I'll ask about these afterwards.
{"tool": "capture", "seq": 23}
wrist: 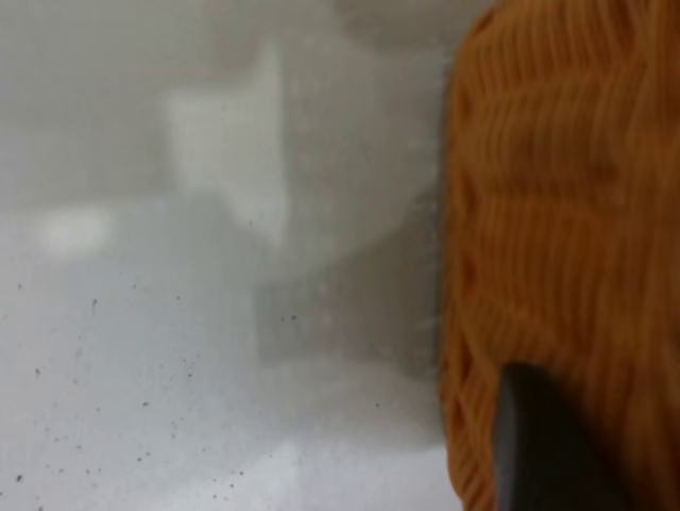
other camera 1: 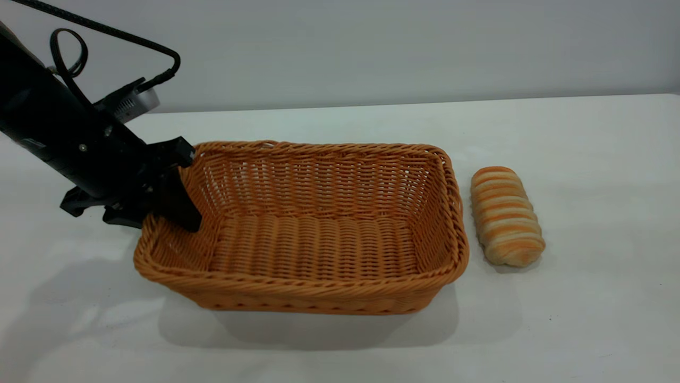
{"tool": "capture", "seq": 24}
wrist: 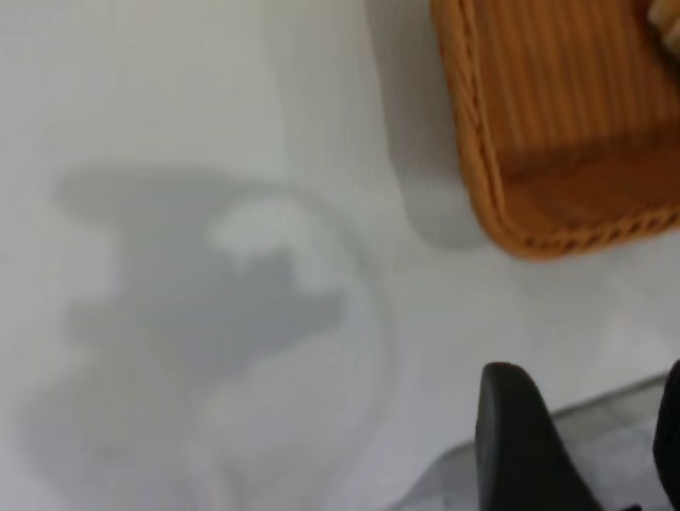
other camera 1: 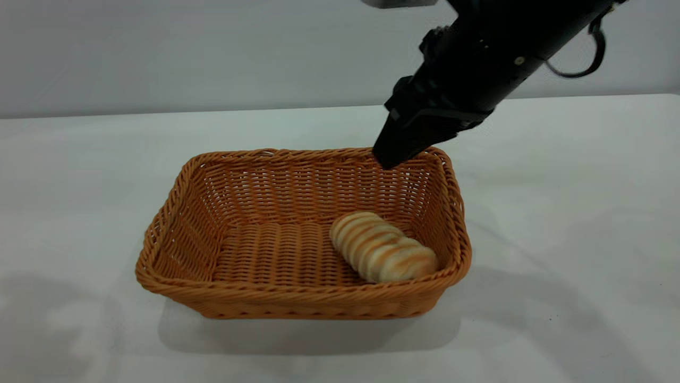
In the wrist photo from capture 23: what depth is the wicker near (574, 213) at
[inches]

About 4.4 inches

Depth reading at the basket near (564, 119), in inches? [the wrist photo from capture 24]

About 16.3 inches

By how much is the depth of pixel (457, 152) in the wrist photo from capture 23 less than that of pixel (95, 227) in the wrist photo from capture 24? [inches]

8.1 inches

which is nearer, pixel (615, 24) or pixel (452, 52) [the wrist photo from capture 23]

Pixel (615, 24)

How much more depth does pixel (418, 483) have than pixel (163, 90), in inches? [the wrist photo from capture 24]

About 2.3 inches

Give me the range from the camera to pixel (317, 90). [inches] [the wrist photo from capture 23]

About 6.3 inches

